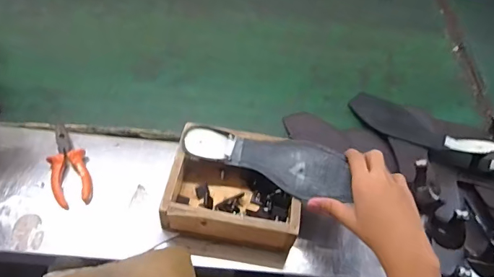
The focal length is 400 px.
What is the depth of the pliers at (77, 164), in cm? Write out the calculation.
Edges: (65, 126), (81, 199)
Real size across the line of sight ~ 11.1 cm
Apparent size = sqrt((81 - 65)**2 + (199 - 126)**2) = 75 px
Depth = focal length * real size / apparent size = 400 * 11.1 / 75 = 59.2 cm
